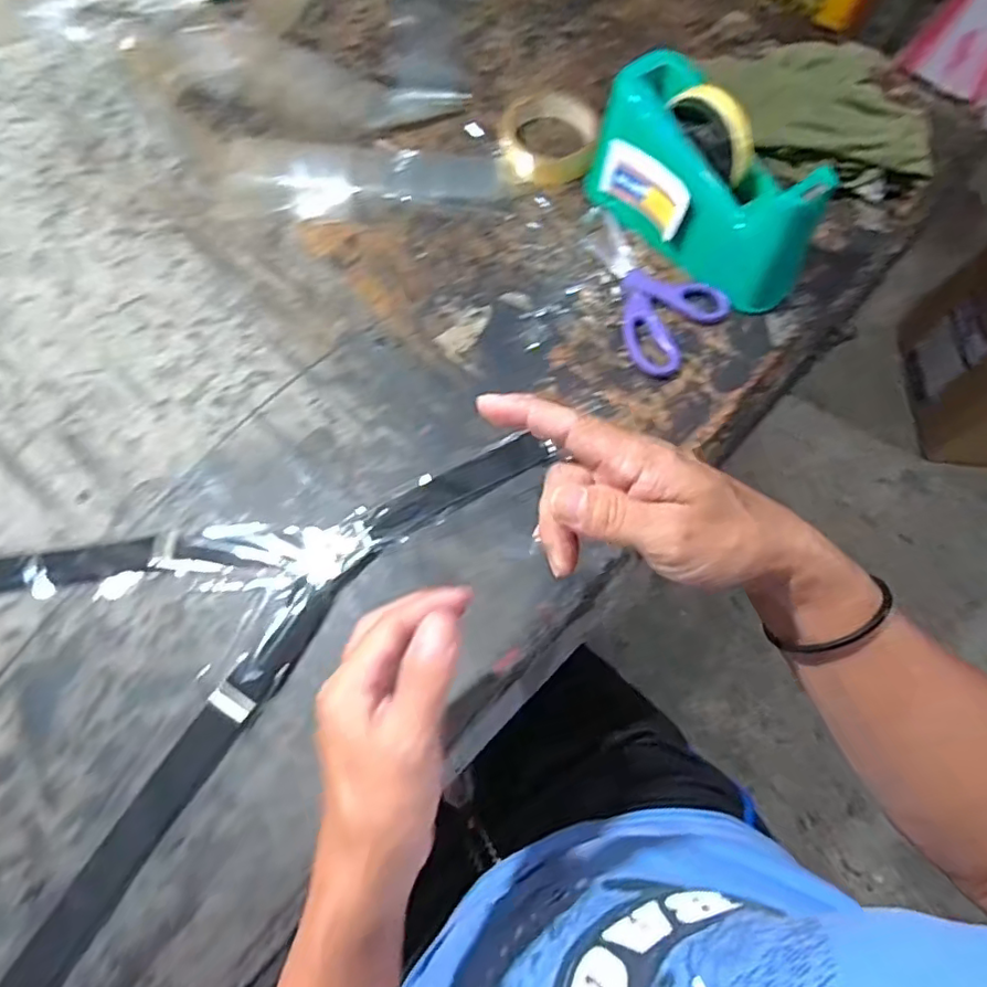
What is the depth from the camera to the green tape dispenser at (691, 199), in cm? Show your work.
Edges: (604, 109), (805, 261)
Real size across the line of sight ≈ 20.6 cm
Apparent size = sqrt((805 - 604)^2 + (261 - 109)^2) = 252 px
Focal length ≈ 630 px
Distance from the camera = focal length * real size / apparent size = 630 * 20.6 / 252 = 51.5 cm
